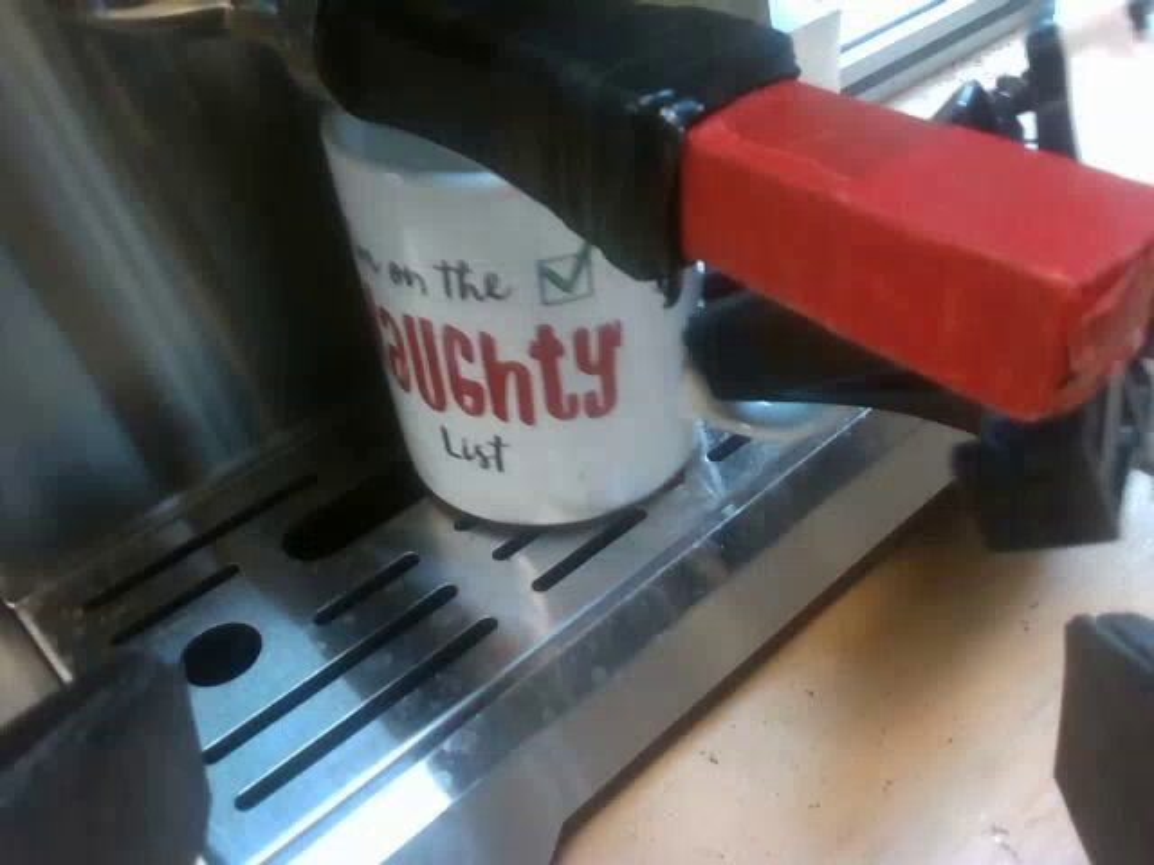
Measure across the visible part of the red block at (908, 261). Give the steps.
Physical size: about 2.4 cm
Opposite edges: (878, 352), (953, 128)
Size in pixels = sqrt((953 - 878)^2 + (352 - 128)^2) = 236 px
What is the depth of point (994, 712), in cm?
28.0
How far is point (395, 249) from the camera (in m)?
0.22
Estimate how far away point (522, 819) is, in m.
0.23
